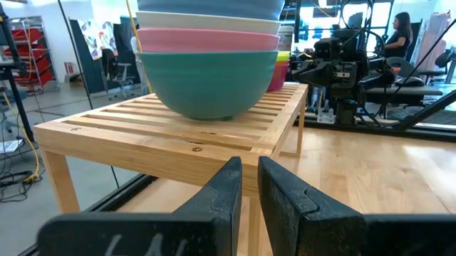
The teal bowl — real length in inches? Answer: 4.5 in
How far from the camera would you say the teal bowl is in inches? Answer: 7.8 in
